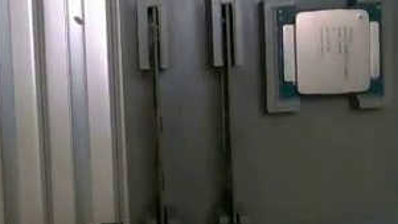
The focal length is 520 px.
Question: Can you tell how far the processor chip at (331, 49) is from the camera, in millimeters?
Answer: 262

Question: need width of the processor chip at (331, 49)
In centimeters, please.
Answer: 4.0

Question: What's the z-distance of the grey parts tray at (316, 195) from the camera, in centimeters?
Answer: 27.9

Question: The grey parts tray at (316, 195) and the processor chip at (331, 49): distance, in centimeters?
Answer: 7.9

